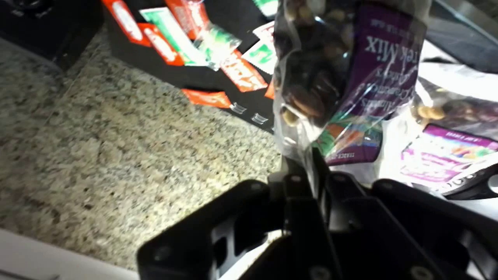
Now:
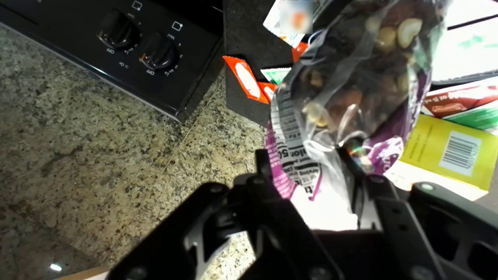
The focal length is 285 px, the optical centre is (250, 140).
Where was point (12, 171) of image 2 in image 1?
out of view
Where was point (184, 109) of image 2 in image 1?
[63, 56]
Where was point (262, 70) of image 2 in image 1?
[141, 11]
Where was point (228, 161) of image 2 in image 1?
[120, 112]
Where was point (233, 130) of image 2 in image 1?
[123, 83]
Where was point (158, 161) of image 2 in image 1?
[38, 113]
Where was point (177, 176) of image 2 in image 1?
[62, 128]
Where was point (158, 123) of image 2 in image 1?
[35, 74]
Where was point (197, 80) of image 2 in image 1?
[77, 26]
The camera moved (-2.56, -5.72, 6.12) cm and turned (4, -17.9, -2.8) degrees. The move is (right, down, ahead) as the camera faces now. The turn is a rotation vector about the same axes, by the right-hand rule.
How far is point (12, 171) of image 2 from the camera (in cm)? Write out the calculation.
Match in image 1: out of view, so can't triangulate
Estimated depth: about 46.0 cm
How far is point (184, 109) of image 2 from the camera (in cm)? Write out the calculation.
Match in image 1: (63, 56)
Lens distortion: small
Corrected for the turn = (63, 56) rotated by (-4, 17.9, 2.8) degrees = (177, 81)
Parallax in y = 81 - 109 = -28 px
Pixels from centre = 81 - 140 = -59 px
Depth = (focal length * move down - pixels from centre * move ahead) / parallax = (285 * (-5.72) - (-59) * 6.12) / (-28) = (-1630.2 - (-361.08)) / (-28) = -1269.12 / (-28) = 45.3 cm
